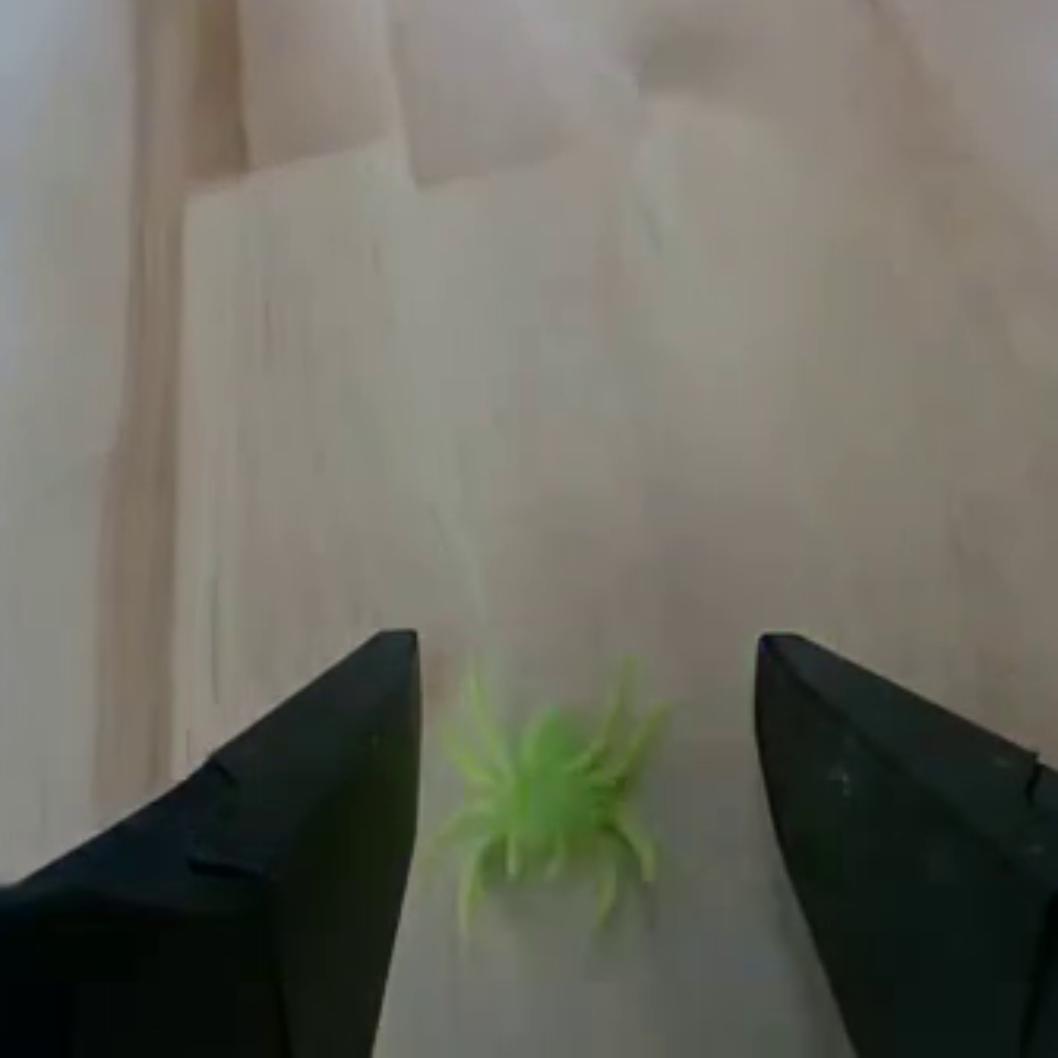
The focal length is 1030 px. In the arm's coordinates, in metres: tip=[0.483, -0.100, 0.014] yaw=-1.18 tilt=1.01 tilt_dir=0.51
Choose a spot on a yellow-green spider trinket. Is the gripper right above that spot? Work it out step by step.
Yellow-green spider trinket: at (547, 791)
Spot straight below the gripper: (606, 725)
Error right in the picture ≈ -0.007 m
Error up in the picture ≈ -0.007 m
Picture right, in the arm's axes = (cos(yaw), sin(yaw)) = (cos(-1.18), sin(-1.18)) = (0.381, -0.925)
Picture up, in the arm's axes = (-sin(yaw), cos(yaw)) = (0.925, 0.381)
Move = error right · picture right + error up · picture up = -0.007 · (0.381, -0.925) + (-0.007) · (0.925, 0.381) = (-0.009, 0.004) m
Goal = tip + move = (0.483, -0.100) + (-0.009, 0.004) = (0.474, -0.096) m
Length of the move = √((-0.009)² + 0.004²) = 0.010 m
Lined up (within 0.02 m)? 0.010 < 0.02, so yes
